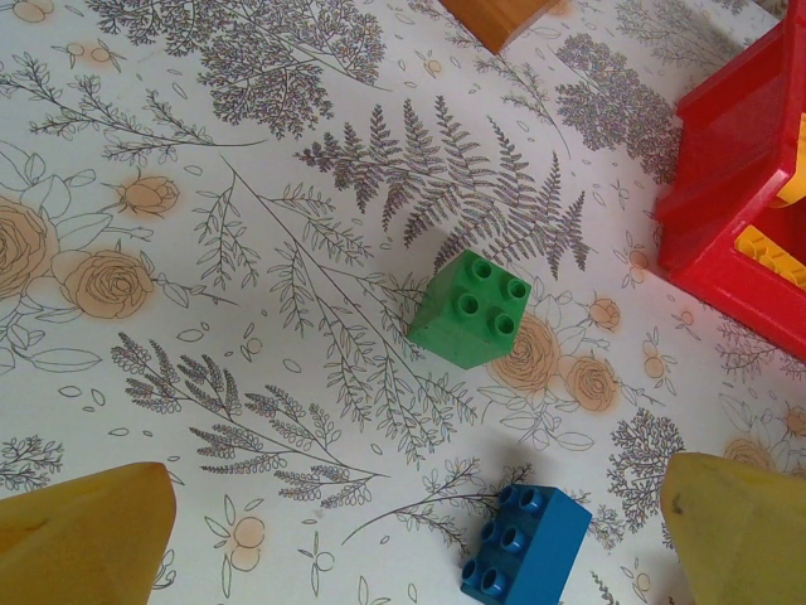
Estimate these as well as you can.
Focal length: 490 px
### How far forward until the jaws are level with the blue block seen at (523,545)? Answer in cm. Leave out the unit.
5.2

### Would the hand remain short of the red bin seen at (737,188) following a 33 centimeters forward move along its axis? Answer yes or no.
no

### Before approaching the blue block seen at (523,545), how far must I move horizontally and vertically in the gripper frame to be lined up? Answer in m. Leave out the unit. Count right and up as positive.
[0.040, -0.084]

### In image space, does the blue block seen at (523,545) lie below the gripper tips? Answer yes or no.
yes

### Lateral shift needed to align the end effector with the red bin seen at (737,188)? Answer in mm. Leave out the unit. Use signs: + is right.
156

